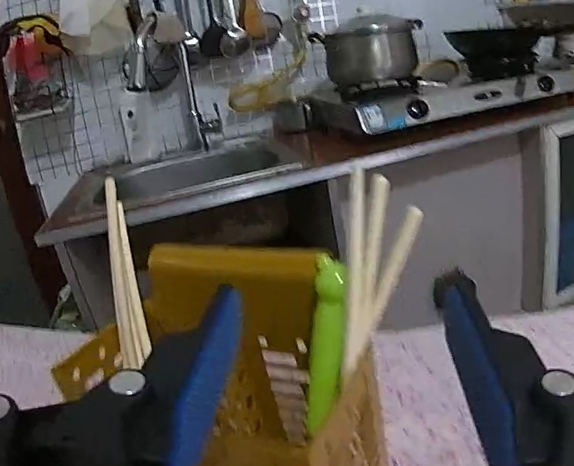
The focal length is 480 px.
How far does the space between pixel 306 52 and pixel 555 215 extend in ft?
2.93

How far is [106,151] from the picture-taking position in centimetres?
139.1

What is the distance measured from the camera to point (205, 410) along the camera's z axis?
0.10 meters

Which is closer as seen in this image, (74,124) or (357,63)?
(357,63)

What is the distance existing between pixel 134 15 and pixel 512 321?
1.26 m

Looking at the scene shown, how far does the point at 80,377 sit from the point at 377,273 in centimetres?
16.2

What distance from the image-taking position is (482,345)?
0.303 feet

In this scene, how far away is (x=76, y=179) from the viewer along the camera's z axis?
1397 mm

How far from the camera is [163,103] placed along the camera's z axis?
1360 mm

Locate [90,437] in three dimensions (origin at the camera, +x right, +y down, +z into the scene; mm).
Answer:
(-34, 36, 72)

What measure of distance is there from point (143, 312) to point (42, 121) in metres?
1.29

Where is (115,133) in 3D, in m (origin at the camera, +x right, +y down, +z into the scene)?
(-0.533, -0.291, 1.378)

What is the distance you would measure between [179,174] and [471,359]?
1.12 meters

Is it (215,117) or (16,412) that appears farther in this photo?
(215,117)

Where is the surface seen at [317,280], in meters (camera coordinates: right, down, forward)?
(0.013, 0.021, 0.209)

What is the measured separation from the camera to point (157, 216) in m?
0.89

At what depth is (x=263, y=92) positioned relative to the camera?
139.5 cm

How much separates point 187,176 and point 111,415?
1103 mm

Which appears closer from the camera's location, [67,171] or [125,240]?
[125,240]

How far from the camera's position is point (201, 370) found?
0.314 feet

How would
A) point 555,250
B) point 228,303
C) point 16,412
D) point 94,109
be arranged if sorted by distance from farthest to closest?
point 94,109 > point 555,250 > point 228,303 > point 16,412

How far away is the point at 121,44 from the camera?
1.20 metres

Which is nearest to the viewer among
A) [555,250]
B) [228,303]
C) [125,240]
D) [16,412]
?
[16,412]
